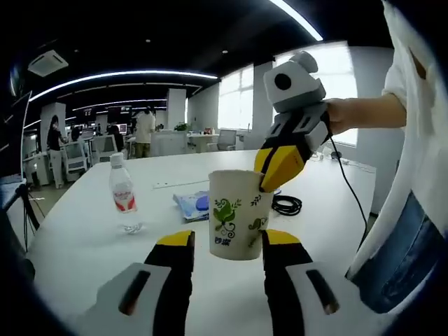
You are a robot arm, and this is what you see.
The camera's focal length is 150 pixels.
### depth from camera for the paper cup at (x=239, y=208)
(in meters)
0.12 m

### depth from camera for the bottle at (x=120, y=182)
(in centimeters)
23 cm

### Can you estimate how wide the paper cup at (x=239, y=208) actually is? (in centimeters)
6 cm

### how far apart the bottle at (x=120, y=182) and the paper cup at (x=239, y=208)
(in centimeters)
24 cm

